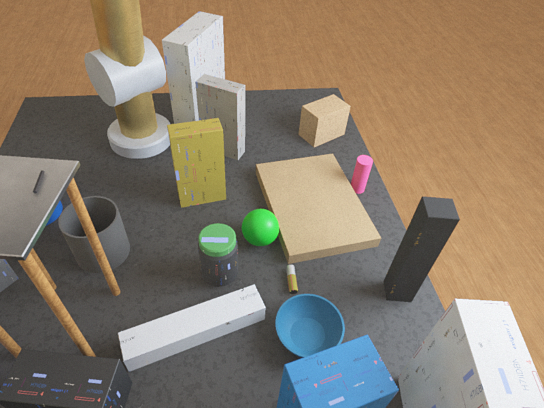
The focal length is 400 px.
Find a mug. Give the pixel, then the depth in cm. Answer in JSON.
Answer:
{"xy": [107, 238], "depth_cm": 63.7}

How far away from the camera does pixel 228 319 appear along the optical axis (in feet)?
1.945

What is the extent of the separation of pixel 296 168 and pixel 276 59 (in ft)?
6.344

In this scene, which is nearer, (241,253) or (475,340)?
(475,340)

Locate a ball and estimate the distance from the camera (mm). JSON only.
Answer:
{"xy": [260, 227], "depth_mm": 691}

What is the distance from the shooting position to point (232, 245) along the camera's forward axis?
24.19 inches

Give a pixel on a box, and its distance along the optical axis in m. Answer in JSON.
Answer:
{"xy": [192, 60], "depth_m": 0.828}

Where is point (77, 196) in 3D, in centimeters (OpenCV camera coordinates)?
(-23.6, -1.0, 49.2)

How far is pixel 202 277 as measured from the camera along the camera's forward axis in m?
0.673

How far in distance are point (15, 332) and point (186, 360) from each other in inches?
10.28

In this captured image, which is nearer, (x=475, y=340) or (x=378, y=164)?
(x=475, y=340)

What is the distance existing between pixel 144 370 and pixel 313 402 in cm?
28.6

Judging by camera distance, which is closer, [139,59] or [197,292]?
[197,292]

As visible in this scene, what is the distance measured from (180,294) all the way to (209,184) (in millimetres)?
217

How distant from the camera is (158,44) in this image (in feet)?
8.683

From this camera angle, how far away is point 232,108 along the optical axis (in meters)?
0.806

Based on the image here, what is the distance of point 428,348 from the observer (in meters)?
0.485

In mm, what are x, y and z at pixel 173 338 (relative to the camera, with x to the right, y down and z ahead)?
(-138, 190, 569)

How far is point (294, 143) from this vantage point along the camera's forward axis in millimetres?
952

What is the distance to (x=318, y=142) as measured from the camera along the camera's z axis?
0.941 meters
